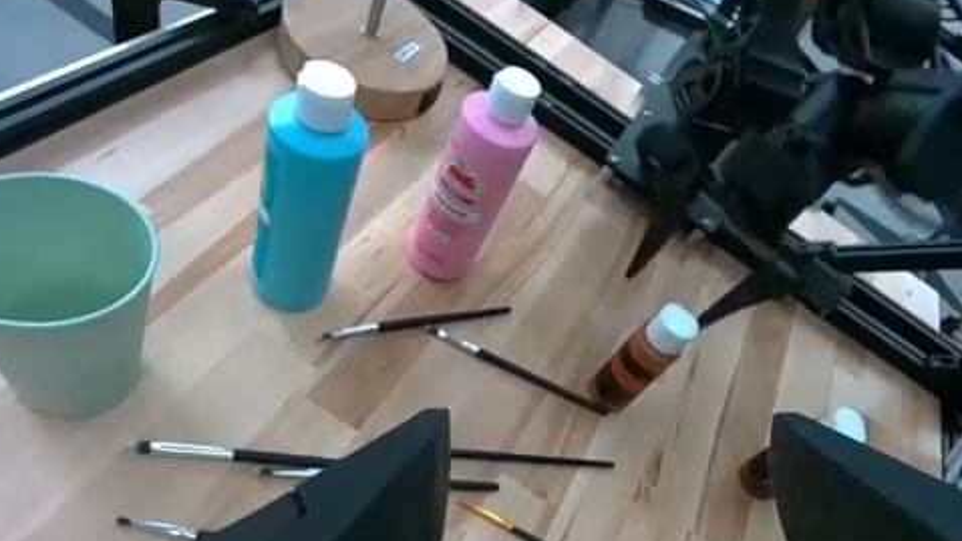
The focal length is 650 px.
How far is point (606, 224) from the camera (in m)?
0.60
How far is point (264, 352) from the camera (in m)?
0.40
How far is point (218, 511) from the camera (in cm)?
34.0
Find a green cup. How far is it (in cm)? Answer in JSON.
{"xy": [35, 244], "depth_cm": 30.3}
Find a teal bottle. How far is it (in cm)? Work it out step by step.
Position in the image: (316, 141)
Edges: (265, 181), (353, 191)
Size in the image = sqrt((353 - 265)**2 + (191 - 181)**2) = 89 px
Real size ~ 4.4 cm
Depth = focal length * real size / size in the image = 650 * 4.4 / 89 = 32.1 cm
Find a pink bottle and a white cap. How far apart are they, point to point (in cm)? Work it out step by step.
Pink bottle: pixel (496, 131), depth ~ 38.6 cm
White cap: pixel (327, 81), depth ~ 31.3 cm
Gap in the image plane ~ 7.5 cm
Depth gap = 38.6 - 31.3 = 7.3 cm
Straight-line distance = sqrt(gap in the image plane**2 + depth gap**2) = sqrt(7.5**2 + 7.3**2) = 10.5 cm
